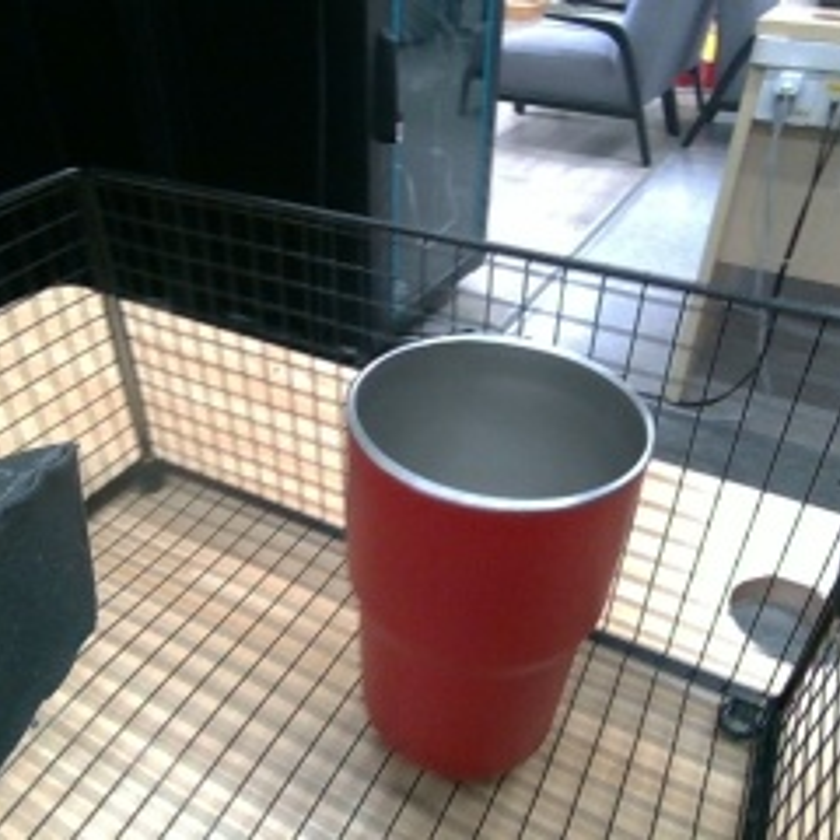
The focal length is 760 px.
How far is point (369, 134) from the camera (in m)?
1.368
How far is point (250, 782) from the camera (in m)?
0.265
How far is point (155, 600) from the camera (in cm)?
33.5
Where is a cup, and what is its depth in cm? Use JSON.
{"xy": [498, 540], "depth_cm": 18.3}
